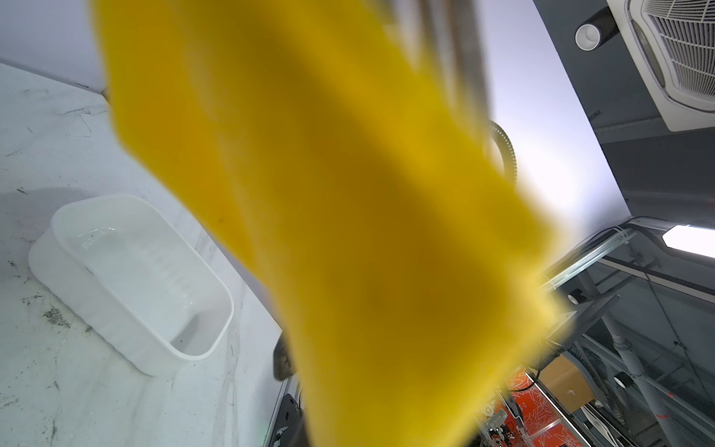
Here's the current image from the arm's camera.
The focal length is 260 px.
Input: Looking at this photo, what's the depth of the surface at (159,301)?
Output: ~414 mm.
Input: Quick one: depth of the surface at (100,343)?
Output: ~314 mm.
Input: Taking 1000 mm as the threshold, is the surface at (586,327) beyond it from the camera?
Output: No.
